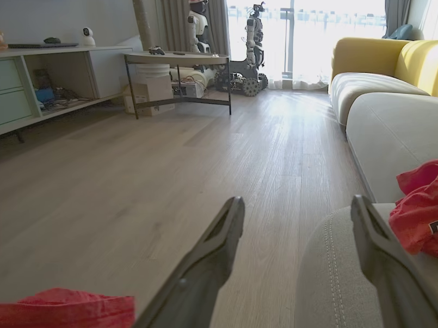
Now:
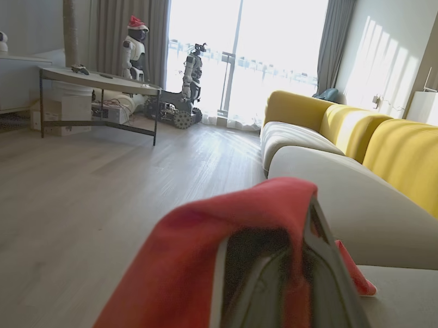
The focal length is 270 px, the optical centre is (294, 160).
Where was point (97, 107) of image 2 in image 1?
[176, 86]
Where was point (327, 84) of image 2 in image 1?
[398, 21]
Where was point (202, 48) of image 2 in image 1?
[261, 7]
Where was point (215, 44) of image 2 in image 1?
[272, 2]
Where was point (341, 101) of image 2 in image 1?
[418, 37]
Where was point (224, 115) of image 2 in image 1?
[289, 77]
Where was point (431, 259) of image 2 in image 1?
out of view
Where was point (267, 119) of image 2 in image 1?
[335, 72]
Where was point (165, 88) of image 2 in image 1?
[231, 58]
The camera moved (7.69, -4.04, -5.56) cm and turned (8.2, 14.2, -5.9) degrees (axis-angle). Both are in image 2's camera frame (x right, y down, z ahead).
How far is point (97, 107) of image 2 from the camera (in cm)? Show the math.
Match in image 1: (176, 86)
Lens distortion: small
Without the rotation = (176, 86) rotated by (-8.2, -14.2, 5.9) degrees = (99, 102)
Parallax in y = 102 − 107 = -5 px, too small to triangulate
Depth ≈ 240.1 cm
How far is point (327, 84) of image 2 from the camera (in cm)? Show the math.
Match in image 1: (398, 21)
Lens distortion: small
Without the rotation = (398, 21) rotated by (-8.2, -14.2, 5.9) degrees = (333, 80)
Parallax in x = 333 − 327 = 6 px, too small to triangulate
Depth ≈ 398.5 cm
